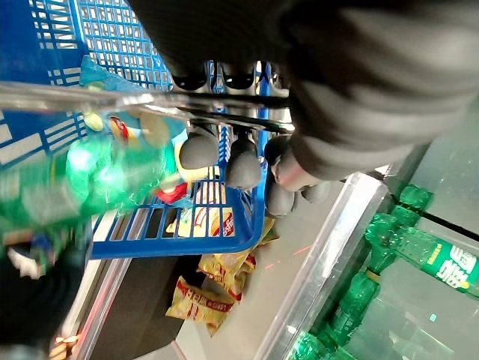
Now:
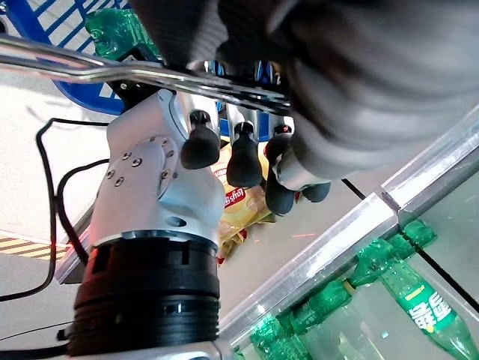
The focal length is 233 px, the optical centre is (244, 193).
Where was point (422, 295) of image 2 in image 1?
[442, 253]
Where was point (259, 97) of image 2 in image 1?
moved
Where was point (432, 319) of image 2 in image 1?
[462, 274]
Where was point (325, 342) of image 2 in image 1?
[372, 343]
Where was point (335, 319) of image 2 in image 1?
[374, 316]
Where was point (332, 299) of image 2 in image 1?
[362, 294]
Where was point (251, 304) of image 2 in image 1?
[279, 327]
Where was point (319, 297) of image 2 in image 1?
[349, 297]
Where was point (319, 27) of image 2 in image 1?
on the gripper
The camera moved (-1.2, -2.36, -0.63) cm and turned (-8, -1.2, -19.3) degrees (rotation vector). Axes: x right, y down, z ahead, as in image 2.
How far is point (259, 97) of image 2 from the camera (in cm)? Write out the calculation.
Same point in image 1: it moved, so can't triangulate
Estimated depth ≈ 10.2 cm
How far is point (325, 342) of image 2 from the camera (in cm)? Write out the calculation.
Same point in image 1: (372, 343)
Lens distortion: small
With the camera's turn undone = (372, 343) rotated by (8, 1.2, 19.3) degrees = (320, 333)
Shift in y = 333 − 342 = -9 px, too small to triangulate
Estimated depth ≈ 54.0 cm
